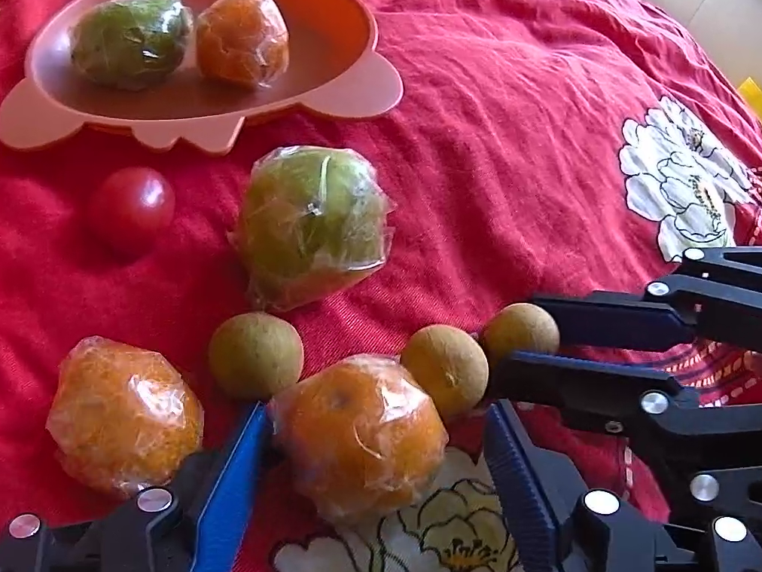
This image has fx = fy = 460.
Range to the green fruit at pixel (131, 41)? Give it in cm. 14.3 cm
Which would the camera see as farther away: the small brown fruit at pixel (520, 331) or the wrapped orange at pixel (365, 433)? The small brown fruit
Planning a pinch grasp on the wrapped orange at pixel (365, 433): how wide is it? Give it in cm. 3.6 cm
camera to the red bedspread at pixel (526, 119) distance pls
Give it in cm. 19.1 cm
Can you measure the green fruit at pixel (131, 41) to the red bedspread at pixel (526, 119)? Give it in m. 0.172 m
